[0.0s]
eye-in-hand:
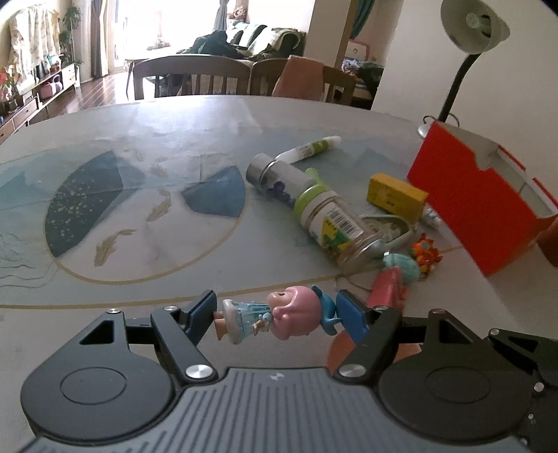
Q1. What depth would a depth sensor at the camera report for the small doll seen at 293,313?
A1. Around 12.9 centimeters.

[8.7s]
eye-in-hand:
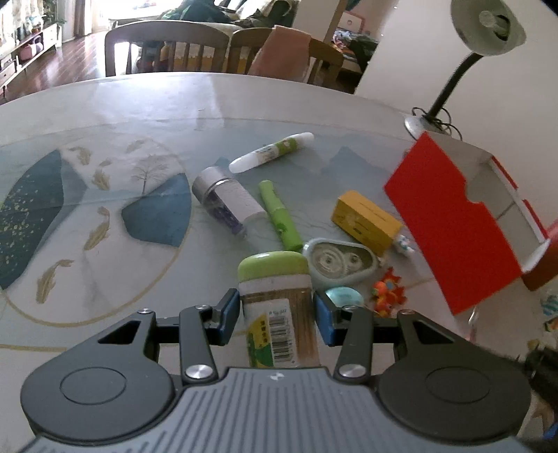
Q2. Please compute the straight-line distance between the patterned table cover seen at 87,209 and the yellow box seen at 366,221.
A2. Around 27.4 centimeters.

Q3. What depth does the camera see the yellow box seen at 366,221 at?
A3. Around 24.4 centimeters.

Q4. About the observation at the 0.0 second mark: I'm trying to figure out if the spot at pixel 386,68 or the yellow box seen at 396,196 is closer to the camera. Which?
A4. The yellow box seen at 396,196.

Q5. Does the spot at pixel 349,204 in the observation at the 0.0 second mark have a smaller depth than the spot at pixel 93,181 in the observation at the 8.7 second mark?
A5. No.

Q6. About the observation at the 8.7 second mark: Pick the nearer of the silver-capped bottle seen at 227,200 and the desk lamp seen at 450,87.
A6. The silver-capped bottle.

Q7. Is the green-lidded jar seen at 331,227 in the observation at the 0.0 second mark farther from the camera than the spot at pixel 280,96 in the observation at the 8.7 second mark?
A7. No.

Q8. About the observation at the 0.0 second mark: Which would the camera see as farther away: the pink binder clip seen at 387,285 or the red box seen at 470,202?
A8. The red box.

